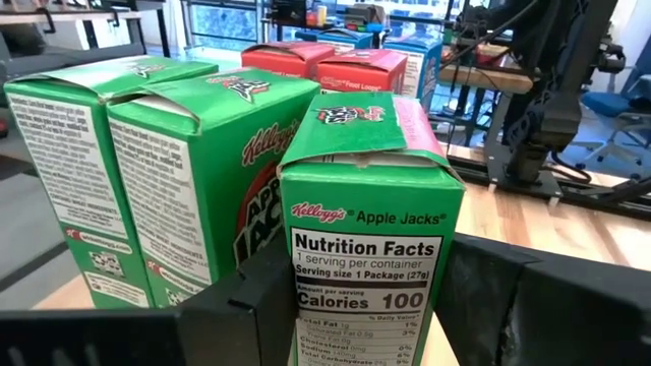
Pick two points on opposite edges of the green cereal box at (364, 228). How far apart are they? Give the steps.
Real size ≈ 4.1 cm
Edge pixels: (284, 228), (455, 228)
Size in the image = 455 - 284 = 171 px
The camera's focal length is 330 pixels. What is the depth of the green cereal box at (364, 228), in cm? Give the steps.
Depth = focal length * real size / size in the image = 330 * 4.1 / 171 = 7.9 cm
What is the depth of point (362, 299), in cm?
8.9
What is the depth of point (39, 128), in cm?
12.8
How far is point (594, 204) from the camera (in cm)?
59.9
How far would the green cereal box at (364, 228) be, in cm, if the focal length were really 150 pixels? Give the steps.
Depth = focal length * real size / size in the image = 150 * 4.1 / 171 = 3.6 cm
